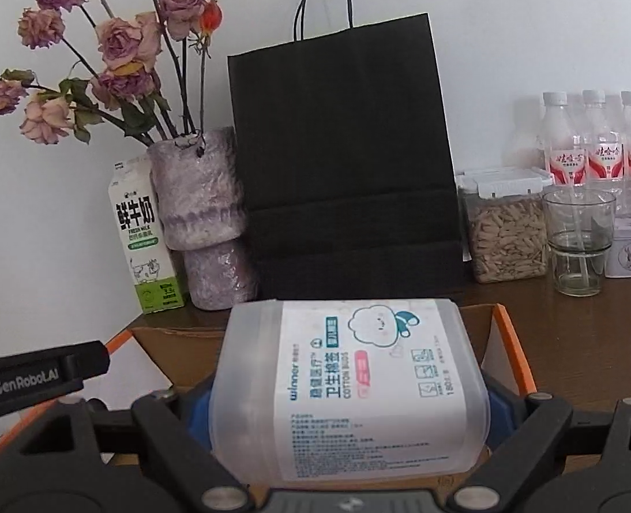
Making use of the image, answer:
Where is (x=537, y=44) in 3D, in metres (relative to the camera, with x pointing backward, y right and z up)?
(-0.478, 0.296, 0.296)

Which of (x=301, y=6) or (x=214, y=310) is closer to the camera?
(x=301, y=6)

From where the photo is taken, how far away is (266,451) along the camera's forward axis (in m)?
0.101

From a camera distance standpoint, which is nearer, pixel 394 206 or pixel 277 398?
pixel 277 398

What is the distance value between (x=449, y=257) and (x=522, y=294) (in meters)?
0.098

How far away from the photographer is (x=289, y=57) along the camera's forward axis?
0.476 m

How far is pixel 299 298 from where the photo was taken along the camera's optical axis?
1.789ft

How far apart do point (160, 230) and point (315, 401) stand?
1.794 ft

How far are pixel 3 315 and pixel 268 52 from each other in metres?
0.947

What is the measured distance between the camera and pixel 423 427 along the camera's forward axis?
0.100 m

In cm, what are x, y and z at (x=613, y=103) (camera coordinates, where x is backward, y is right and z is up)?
(-45.5, 40.2, 21.6)

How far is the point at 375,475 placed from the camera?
0.340 feet

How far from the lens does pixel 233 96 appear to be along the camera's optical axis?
0.499 meters

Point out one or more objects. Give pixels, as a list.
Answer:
- empty drinking glass [580, 241]

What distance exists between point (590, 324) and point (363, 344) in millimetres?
350

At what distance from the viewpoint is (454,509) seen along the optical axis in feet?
0.169

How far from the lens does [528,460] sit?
0.200 feet

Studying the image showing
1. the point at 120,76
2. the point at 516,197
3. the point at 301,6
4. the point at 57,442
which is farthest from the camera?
the point at 301,6
